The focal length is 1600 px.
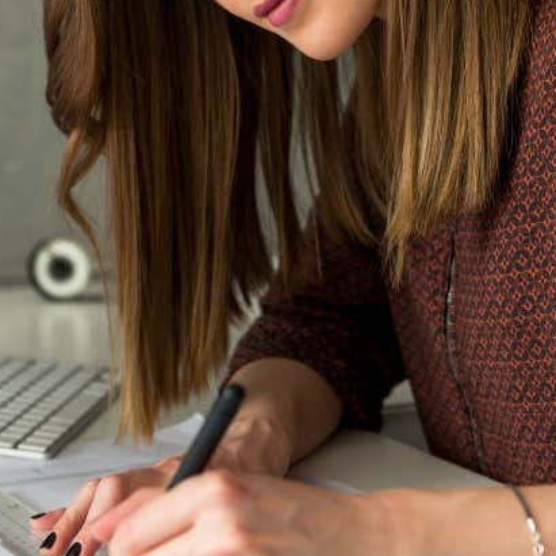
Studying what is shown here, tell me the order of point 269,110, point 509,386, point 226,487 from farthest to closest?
point 269,110, point 509,386, point 226,487

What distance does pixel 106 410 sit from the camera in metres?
1.42

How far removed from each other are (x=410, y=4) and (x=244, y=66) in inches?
12.0

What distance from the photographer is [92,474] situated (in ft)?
3.92

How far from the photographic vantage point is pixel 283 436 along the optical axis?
1.18 metres

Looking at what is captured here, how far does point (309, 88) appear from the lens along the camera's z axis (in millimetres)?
1411

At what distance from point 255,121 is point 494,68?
357mm

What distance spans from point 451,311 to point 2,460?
1.19ft

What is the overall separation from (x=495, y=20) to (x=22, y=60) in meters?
1.21

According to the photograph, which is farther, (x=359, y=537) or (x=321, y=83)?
(x=321, y=83)

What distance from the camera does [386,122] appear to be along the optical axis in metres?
1.30

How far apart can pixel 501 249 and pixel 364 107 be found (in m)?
0.25

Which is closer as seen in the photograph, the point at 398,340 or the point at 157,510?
the point at 157,510

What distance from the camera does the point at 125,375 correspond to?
4.23ft

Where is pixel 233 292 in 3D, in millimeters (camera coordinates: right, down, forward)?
(-38, 13, 1387)

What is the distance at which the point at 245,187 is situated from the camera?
4.59 ft

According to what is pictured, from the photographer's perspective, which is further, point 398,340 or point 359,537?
point 398,340

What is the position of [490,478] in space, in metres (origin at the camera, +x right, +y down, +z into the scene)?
(0.16, 0.15, 1.21)

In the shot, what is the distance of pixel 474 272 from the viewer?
1190 millimetres

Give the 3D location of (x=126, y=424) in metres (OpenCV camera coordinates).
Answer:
(-0.12, 0.11, 1.27)

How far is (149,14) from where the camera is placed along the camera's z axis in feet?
4.39

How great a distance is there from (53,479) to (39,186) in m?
1.08

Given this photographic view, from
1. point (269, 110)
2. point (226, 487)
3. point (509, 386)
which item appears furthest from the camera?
point (269, 110)
